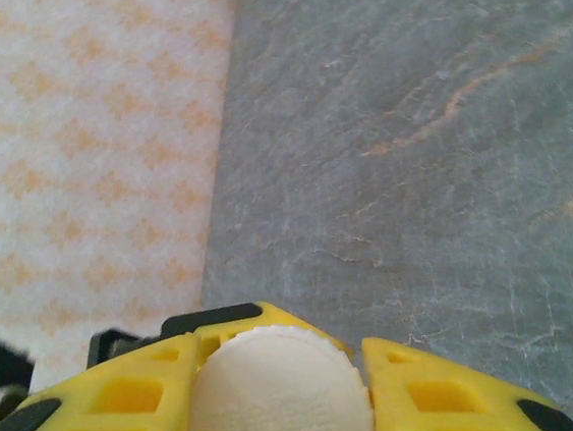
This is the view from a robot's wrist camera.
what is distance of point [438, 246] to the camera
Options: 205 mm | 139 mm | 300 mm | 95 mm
300 mm
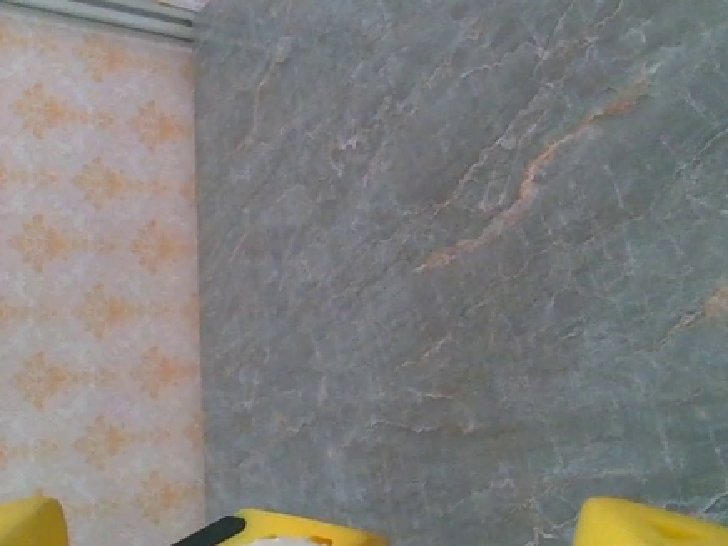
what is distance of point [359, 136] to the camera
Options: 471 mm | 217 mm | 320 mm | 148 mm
471 mm
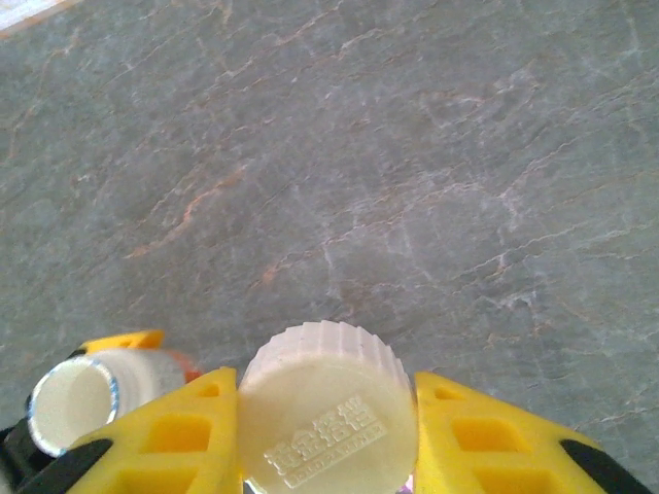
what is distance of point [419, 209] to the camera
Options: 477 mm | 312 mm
312 mm
